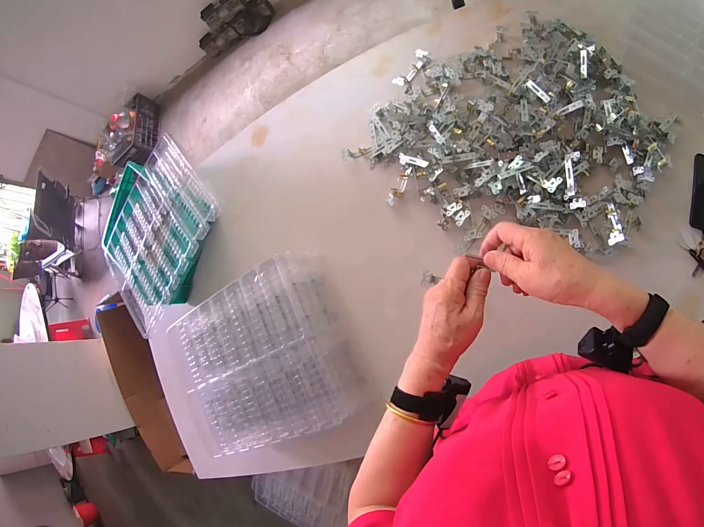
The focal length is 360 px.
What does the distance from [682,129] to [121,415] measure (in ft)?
8.47

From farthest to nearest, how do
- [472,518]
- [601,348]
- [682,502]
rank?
[601,348] > [472,518] > [682,502]

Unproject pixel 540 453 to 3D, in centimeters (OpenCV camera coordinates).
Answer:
(12.1, 13.2, 19.7)

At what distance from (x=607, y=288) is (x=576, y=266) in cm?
4.0

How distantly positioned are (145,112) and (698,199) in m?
3.19

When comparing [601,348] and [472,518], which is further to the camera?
[601,348]

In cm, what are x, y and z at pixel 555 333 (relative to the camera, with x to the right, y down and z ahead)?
(37.8, 13.5, 59.5)

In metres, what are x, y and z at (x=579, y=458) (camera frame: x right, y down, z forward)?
(0.139, 0.129, 0.174)

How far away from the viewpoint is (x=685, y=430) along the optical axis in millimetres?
135

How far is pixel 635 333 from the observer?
0.27 meters

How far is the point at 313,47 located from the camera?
6.095 ft

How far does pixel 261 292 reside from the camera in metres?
0.72

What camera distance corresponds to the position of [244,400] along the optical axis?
0.74m

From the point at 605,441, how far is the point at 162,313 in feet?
3.06

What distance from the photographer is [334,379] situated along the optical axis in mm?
659

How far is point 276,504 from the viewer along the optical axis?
104.1 cm

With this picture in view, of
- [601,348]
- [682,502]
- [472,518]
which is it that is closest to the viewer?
[682,502]

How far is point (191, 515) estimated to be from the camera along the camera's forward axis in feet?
6.69

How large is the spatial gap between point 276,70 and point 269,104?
0.24m

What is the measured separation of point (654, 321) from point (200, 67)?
2.98m

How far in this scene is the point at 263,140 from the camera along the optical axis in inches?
36.06

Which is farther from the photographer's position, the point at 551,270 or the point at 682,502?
the point at 551,270
